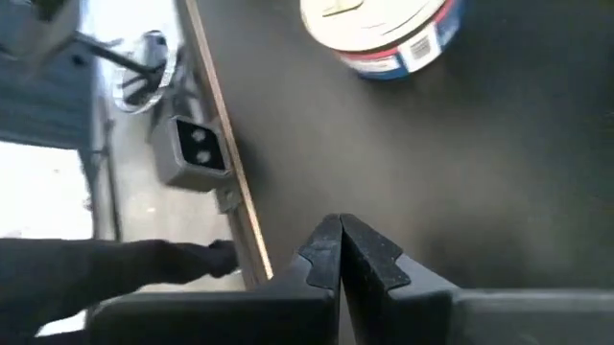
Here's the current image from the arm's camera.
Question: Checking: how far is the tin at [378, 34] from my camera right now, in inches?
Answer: 6.1 inches

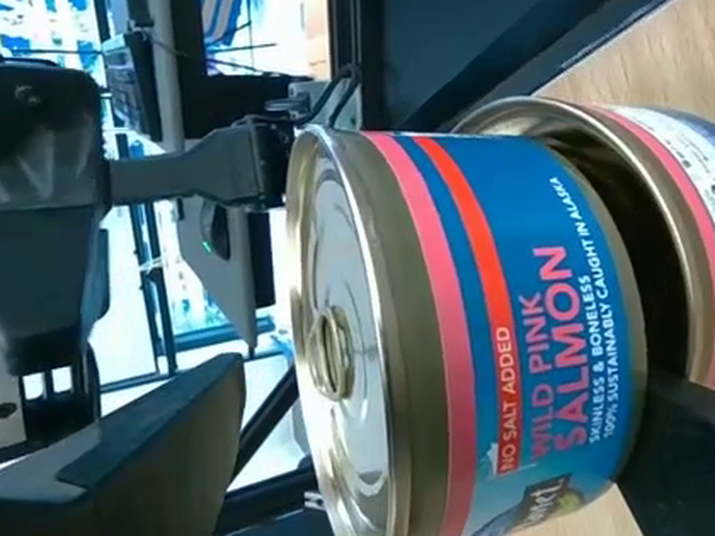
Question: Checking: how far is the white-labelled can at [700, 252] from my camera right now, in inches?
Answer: 3.6 inches

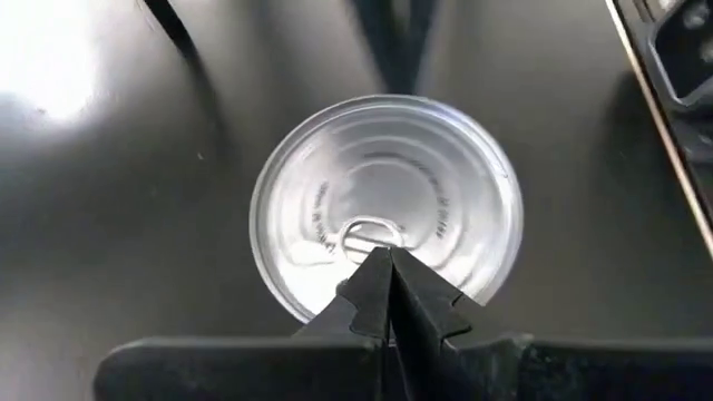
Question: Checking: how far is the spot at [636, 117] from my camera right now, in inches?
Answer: 5.5 inches

